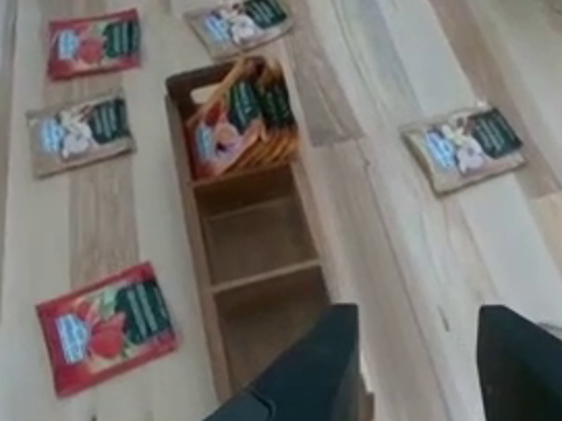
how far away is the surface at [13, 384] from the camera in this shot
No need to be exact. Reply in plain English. 421 mm or so.
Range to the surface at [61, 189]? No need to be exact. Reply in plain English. Depth: 503 mm.
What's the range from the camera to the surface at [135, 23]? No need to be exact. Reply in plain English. The depth is 593 mm.
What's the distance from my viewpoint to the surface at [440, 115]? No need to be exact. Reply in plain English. About 500 mm.
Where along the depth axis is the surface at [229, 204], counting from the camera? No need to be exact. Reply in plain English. Depth: 454 mm.
